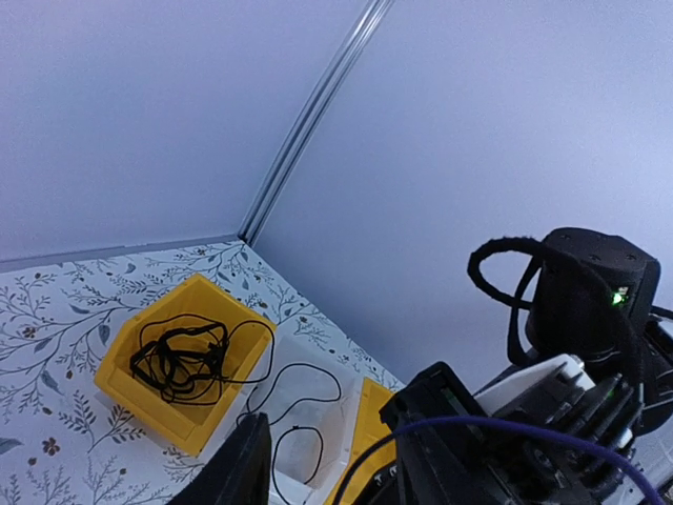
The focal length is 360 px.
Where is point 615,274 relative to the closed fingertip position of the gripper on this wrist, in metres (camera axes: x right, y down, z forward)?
(0.130, -0.040, 0.036)

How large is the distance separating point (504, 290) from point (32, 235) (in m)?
0.71

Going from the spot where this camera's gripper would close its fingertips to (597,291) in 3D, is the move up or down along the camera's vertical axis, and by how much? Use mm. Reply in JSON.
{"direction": "up", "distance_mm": 32}

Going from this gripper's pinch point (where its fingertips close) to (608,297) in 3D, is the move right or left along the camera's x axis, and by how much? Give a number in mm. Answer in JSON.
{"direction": "right", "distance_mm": 125}

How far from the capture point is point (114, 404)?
28.4 cm

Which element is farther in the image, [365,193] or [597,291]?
[365,193]

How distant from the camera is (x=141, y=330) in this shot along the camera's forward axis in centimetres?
29.8

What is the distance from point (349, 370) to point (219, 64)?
44.3cm

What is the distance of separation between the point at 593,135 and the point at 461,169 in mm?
237

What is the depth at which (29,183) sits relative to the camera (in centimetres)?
31.6

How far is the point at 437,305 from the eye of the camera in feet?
1.96

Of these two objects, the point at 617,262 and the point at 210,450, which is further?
the point at 210,450

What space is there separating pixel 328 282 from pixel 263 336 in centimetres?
31.8

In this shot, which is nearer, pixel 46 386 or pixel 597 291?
pixel 597 291

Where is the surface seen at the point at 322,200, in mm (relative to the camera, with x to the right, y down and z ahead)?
(-21, -91, 690)

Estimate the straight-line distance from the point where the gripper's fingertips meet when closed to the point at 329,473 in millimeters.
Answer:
245

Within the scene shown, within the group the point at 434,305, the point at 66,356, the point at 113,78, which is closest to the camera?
the point at 66,356

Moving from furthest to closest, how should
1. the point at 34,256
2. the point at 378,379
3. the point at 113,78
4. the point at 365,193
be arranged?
the point at 365,193
the point at 378,379
the point at 34,256
the point at 113,78

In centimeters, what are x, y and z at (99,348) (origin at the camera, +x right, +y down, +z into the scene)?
(-25.6, 11.1, 32.4)

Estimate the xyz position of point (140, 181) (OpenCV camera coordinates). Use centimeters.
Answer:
(-28.1, -9.6, 46.5)

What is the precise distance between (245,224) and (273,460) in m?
0.52

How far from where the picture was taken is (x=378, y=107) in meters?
0.62

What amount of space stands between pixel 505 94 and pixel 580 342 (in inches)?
19.90

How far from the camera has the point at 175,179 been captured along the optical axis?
51.8 cm

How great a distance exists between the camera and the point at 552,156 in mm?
488

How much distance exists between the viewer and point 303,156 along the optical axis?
0.70 m

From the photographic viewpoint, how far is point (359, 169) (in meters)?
0.65
